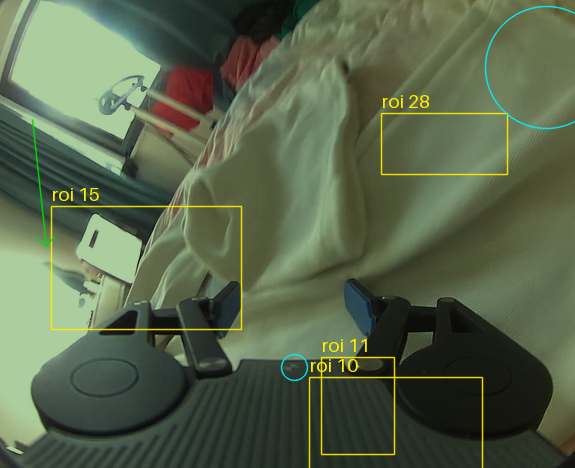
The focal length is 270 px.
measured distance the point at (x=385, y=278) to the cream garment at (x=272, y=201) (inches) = 6.0
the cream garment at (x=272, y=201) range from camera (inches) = 10.8
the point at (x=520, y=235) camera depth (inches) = 3.9
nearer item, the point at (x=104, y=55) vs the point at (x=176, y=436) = point at (x=176, y=436)
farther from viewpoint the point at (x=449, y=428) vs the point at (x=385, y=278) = point at (x=385, y=278)
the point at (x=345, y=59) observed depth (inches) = 11.5
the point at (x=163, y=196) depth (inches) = 65.9
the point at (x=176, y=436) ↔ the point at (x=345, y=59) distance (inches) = 14.5
